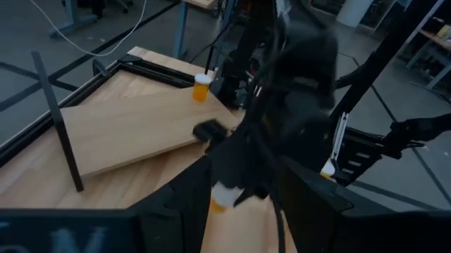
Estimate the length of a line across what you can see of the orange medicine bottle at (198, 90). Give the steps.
Physical size ≈ 7.5 cm
Endpoints: (196, 100), (204, 74)
Size in the image = √((204 - 196)² + (100 - 74)²) = 27 px
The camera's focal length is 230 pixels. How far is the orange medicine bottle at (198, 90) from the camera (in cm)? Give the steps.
Depth = focal length · physical size / size in the image = 230 · 7.5 / 27 = 63.9 cm
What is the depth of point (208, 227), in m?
0.44
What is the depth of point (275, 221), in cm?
49.2
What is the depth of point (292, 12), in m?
0.26
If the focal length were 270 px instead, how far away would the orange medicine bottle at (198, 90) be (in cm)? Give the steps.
Depth = focal length · physical size / size in the image = 270 · 7.5 / 27 = 75.0 cm
